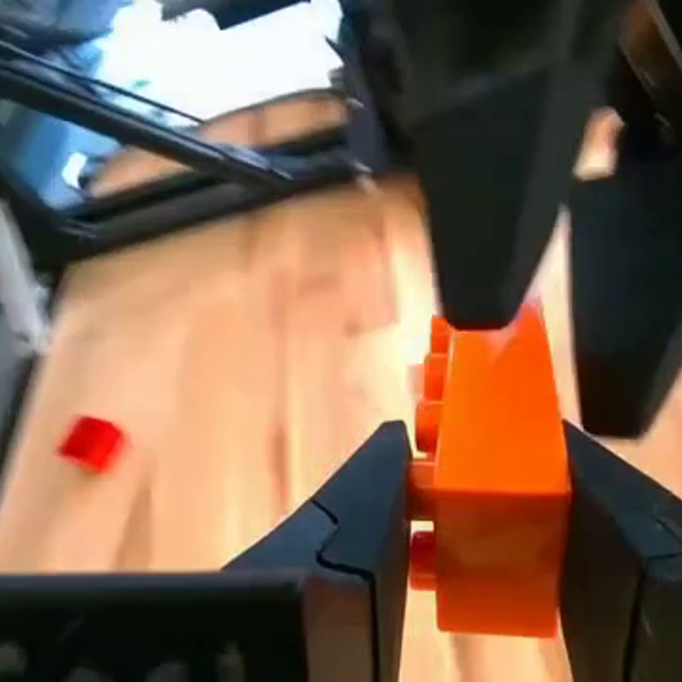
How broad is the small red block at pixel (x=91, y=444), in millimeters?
36 mm wide.
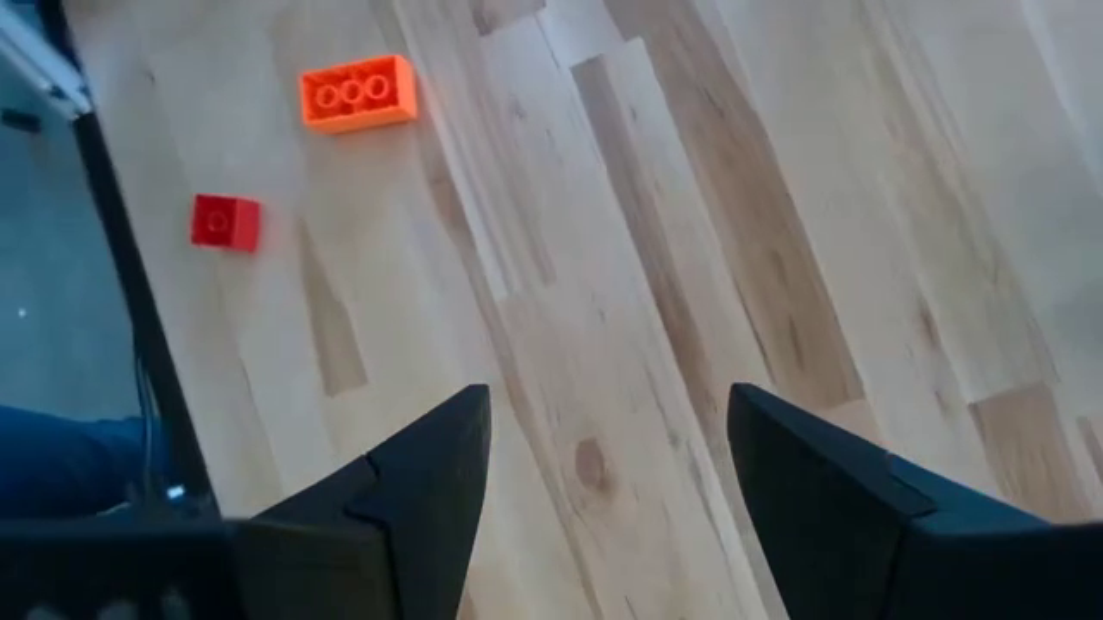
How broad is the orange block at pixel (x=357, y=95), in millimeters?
36 mm wide.
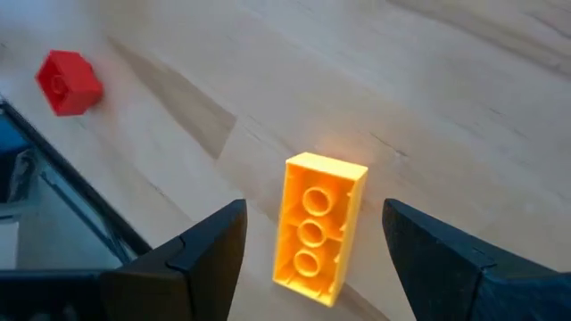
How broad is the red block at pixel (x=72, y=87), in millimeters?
36 mm wide.
